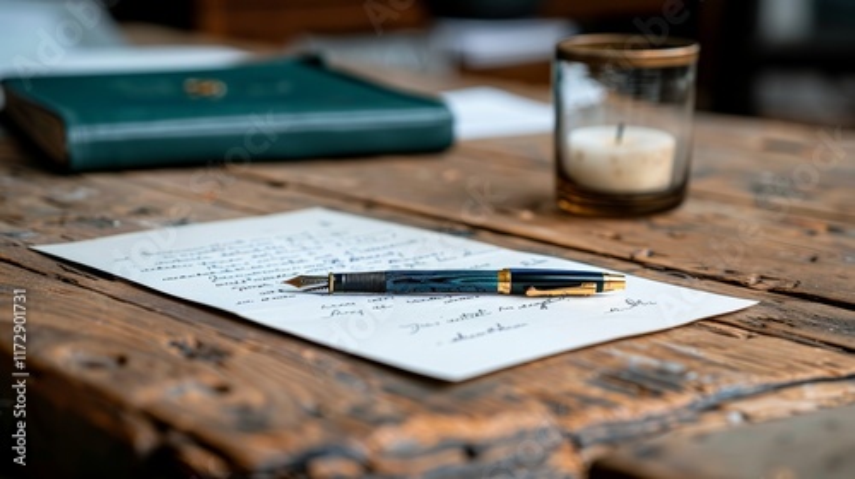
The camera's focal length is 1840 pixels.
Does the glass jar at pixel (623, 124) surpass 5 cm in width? Yep.
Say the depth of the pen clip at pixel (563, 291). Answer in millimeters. 815 mm.
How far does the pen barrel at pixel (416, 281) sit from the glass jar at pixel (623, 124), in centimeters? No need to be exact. 25 cm.
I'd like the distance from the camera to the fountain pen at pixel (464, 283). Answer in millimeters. 818 mm.
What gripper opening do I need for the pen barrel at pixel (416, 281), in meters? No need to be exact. 0.01 m.
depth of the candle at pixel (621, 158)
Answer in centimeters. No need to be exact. 98 cm.
